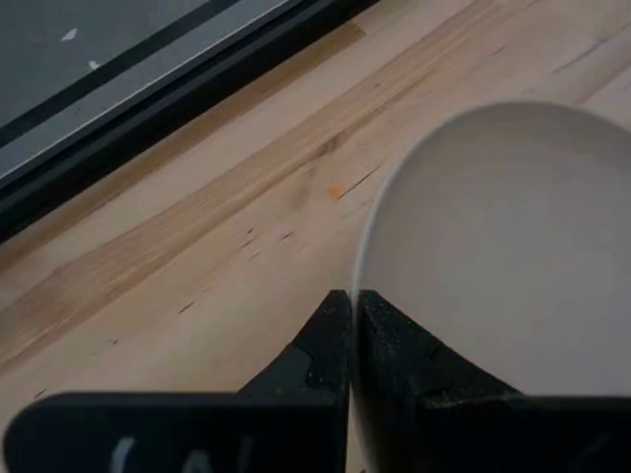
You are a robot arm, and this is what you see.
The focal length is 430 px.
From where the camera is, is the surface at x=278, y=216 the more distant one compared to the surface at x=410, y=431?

yes

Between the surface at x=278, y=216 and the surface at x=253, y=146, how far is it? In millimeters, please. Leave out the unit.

46

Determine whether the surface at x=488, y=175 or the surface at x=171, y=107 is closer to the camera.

surface at x=488, y=175

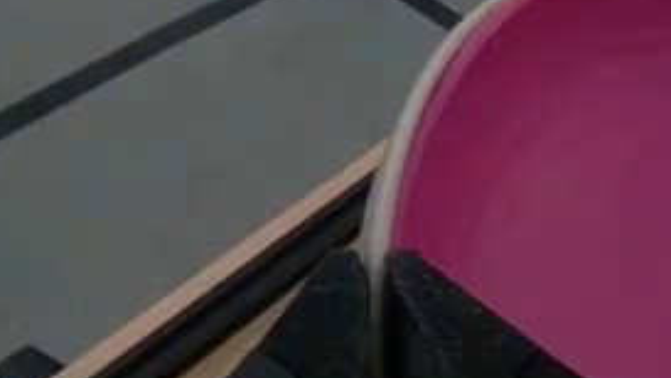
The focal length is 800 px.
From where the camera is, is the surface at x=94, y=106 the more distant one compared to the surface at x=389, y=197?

yes

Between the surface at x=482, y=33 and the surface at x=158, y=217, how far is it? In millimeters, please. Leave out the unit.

1384

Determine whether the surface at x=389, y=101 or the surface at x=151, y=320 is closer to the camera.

surface at x=151, y=320

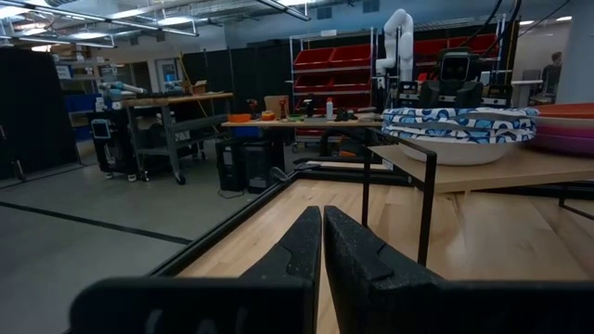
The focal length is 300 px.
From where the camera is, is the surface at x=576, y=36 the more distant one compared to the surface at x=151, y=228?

yes

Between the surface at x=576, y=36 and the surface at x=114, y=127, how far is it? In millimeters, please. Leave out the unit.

5691

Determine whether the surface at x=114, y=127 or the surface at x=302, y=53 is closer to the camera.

surface at x=114, y=127

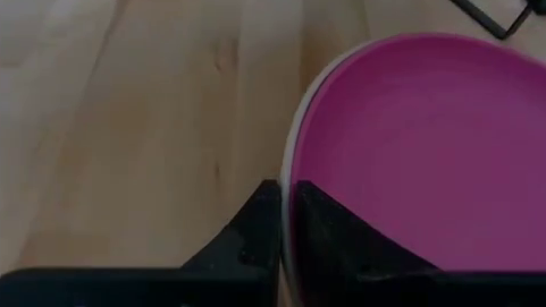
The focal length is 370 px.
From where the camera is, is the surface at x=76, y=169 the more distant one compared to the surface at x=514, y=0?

no

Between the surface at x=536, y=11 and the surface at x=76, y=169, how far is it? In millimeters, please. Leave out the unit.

349

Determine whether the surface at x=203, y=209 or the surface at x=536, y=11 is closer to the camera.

surface at x=203, y=209

